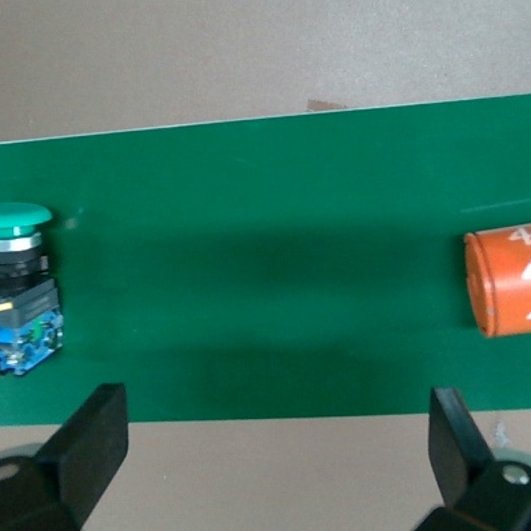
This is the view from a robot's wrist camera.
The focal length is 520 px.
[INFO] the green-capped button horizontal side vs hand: Left.
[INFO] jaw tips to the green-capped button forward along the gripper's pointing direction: 7.8 centimetres.
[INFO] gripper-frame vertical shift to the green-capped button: 4.8 centimetres up.
